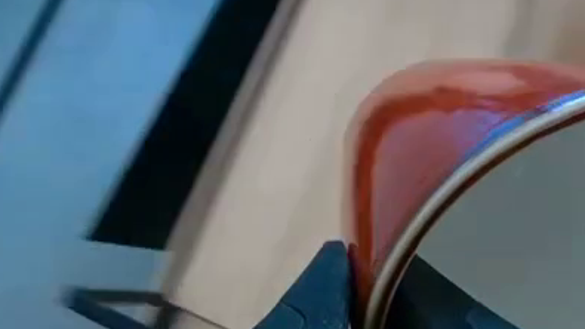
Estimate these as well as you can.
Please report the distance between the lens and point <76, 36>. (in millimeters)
1683
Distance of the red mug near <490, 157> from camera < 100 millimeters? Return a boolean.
true
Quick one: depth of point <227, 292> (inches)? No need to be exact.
17
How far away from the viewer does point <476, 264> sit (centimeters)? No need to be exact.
11
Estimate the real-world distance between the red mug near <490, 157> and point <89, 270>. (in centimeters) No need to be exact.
154
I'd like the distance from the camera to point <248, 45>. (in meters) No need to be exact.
0.54
